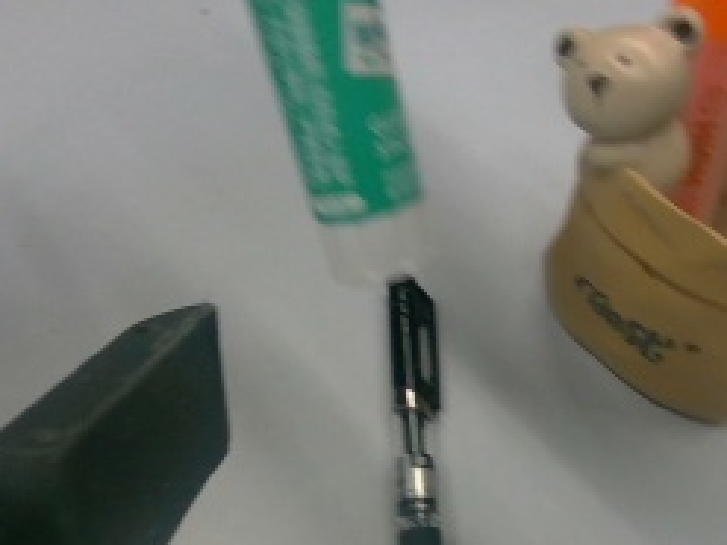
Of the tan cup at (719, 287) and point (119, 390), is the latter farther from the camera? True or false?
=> false
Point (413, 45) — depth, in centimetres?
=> 32.0
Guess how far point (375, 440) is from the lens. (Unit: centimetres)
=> 19.3
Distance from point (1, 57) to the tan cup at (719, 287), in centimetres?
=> 36.8
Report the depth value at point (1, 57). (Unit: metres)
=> 0.361
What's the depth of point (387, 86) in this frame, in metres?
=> 0.129
